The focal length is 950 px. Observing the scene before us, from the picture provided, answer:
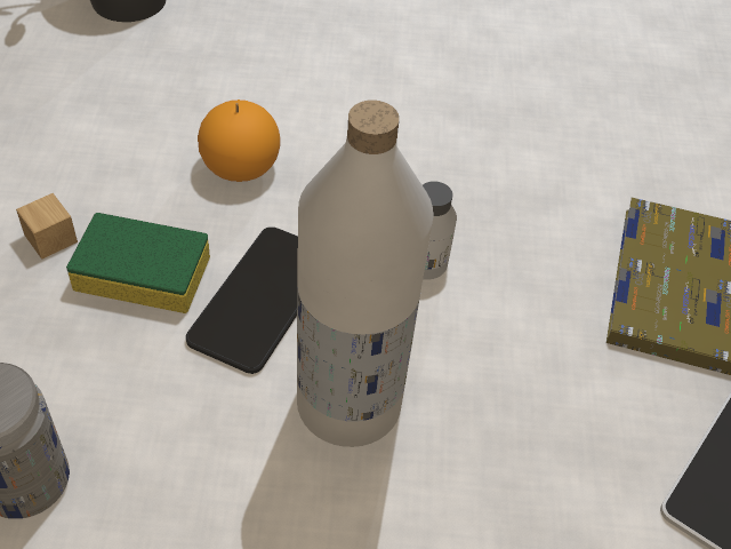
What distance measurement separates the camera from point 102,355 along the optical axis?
31.89 inches

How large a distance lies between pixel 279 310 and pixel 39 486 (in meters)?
0.256

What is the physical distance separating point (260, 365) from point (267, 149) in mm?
224

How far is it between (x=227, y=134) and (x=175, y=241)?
4.69 inches

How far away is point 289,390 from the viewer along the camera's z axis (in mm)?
799

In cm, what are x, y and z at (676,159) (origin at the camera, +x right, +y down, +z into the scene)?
(32.7, -12.1, 101.0)

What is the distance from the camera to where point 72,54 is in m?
1.064

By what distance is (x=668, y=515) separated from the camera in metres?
0.740

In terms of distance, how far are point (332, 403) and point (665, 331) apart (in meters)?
0.314

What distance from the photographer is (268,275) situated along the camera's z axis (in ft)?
2.844

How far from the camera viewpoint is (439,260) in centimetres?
86.7

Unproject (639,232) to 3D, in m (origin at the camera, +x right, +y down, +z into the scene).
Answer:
(0.260, -0.040, 0.913)

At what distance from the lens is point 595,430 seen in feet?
2.601

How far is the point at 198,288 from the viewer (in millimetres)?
862

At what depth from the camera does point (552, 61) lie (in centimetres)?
110.5

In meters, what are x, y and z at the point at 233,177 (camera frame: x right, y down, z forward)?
(-0.128, -0.094, 0.921)
